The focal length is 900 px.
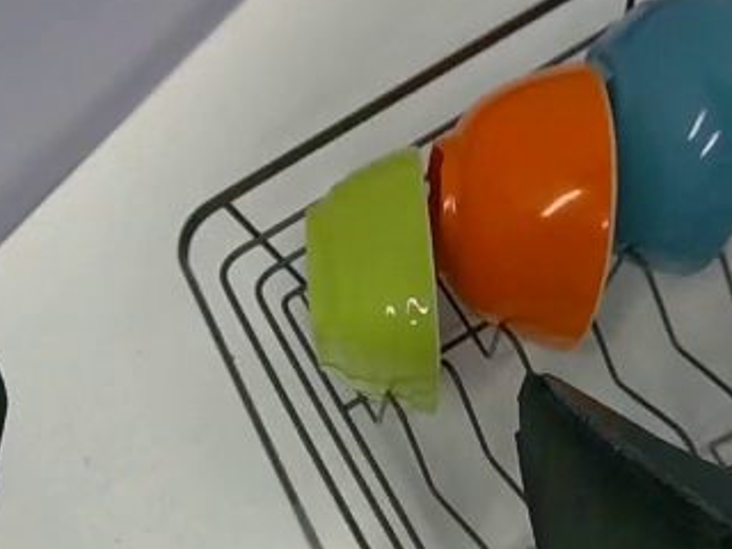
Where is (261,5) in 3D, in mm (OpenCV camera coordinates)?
(-61, -155, 515)

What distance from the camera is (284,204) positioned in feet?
1.564

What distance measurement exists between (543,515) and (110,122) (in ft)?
1.409

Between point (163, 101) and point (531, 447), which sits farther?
point (163, 101)

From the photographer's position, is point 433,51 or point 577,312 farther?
point 433,51

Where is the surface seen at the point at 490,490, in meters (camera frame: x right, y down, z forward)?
(0.057, 0.100, 0.420)

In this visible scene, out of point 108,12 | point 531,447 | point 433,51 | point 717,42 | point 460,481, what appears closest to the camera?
point 531,447

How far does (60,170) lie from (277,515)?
0.233 m

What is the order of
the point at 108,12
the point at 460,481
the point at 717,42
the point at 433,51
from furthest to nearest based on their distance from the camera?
the point at 433,51, the point at 108,12, the point at 460,481, the point at 717,42

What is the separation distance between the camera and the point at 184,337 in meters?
0.464

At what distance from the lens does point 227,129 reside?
1.623 ft

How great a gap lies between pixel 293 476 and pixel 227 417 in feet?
0.150

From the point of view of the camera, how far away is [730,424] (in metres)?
0.416

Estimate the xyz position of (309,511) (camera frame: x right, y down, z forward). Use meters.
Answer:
(-0.027, 0.114, 0.430)

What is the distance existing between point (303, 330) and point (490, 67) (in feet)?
0.563

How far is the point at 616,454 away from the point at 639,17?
28.7 centimetres

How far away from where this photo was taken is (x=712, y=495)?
0.096m

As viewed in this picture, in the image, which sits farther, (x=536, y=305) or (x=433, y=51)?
(x=433, y=51)

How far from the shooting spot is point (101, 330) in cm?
47.1

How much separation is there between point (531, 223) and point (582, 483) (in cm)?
21.8

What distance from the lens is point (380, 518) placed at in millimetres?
419

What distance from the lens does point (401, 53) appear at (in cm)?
49.3

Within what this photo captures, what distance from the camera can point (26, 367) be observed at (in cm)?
47.1
